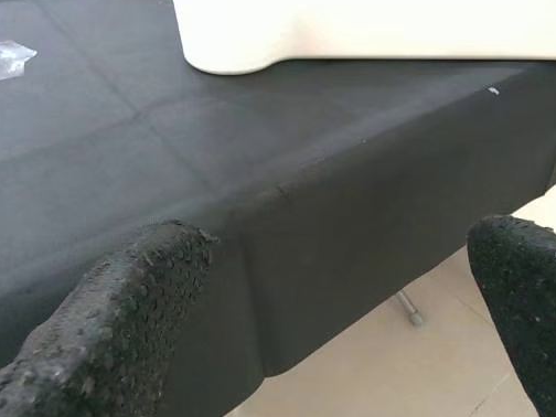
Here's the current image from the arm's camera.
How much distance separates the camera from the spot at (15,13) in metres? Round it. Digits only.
0.31

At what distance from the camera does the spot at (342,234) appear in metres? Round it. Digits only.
0.22

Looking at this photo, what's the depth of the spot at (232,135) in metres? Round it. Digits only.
0.21

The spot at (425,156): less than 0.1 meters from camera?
No.

